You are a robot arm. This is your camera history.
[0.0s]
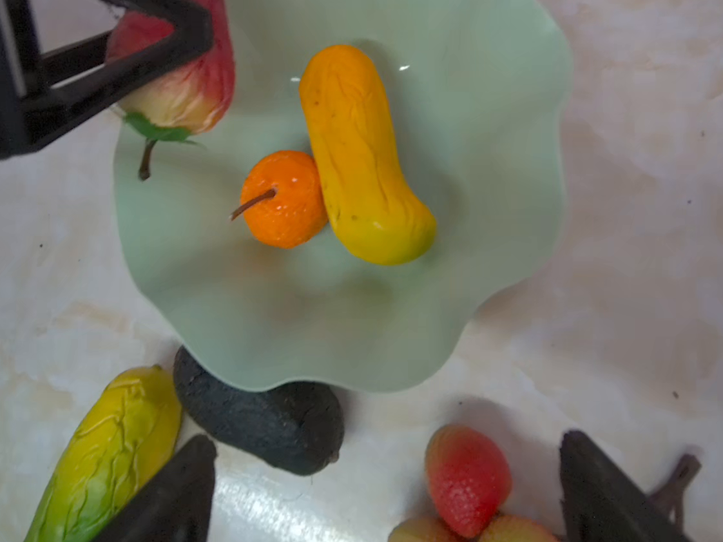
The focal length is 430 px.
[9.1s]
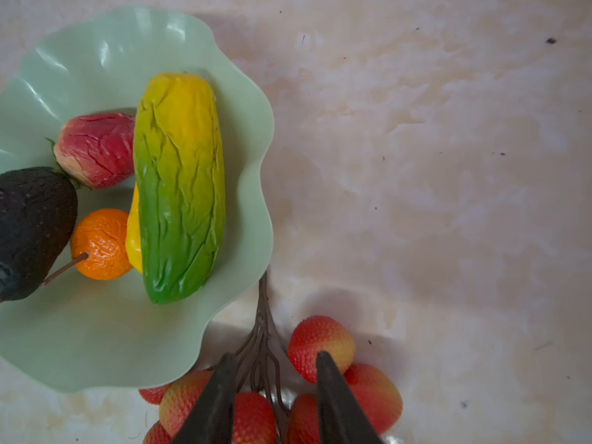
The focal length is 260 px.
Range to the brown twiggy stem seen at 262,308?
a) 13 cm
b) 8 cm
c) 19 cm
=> c
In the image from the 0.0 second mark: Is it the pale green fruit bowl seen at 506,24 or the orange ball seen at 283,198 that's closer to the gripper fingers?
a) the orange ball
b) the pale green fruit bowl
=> a
